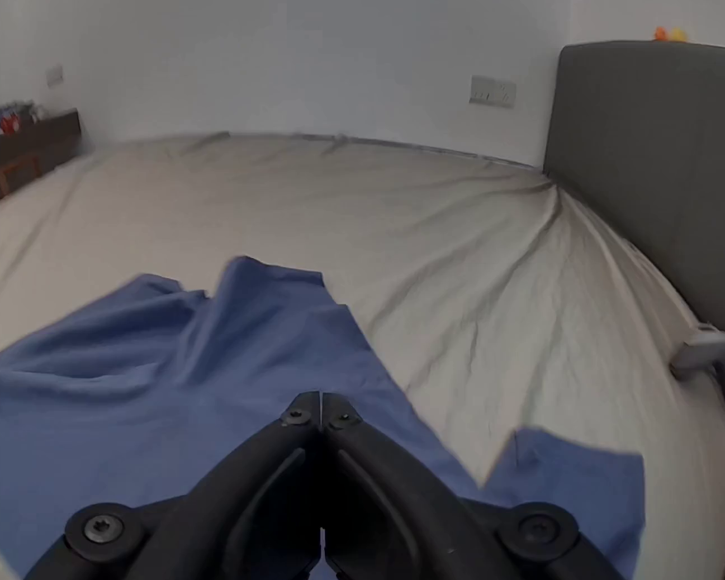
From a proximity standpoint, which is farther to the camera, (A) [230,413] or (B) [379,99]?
(B) [379,99]

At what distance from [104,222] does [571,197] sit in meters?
1.21

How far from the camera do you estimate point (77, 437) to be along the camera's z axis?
0.18 metres

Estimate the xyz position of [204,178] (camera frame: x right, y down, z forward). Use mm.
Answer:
(-399, -281, 701)

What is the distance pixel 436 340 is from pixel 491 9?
1.17 m

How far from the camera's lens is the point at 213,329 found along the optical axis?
0.941 ft

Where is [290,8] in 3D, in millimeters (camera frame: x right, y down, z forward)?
(-227, -1007, 812)

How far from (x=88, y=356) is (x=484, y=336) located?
0.44 meters

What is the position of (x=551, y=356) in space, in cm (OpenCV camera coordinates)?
(22.1, 8.0, 32.7)

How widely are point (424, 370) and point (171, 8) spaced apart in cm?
153.4

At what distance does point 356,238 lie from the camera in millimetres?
502

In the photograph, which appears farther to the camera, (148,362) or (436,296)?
(436,296)

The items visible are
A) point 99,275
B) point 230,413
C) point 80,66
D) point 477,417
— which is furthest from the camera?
point 80,66

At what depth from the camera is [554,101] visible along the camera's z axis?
0.92 meters

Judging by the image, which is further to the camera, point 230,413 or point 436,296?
point 436,296

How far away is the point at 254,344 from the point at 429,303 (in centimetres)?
21.2

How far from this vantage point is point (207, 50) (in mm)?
899

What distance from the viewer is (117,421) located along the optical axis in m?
0.21

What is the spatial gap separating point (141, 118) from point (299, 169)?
1.02 meters

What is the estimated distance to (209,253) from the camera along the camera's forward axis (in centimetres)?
43.8

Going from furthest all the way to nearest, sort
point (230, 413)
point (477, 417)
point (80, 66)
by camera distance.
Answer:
point (80, 66) > point (477, 417) > point (230, 413)

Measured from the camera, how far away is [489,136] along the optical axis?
105.7 cm

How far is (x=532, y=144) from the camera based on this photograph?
3.443 feet
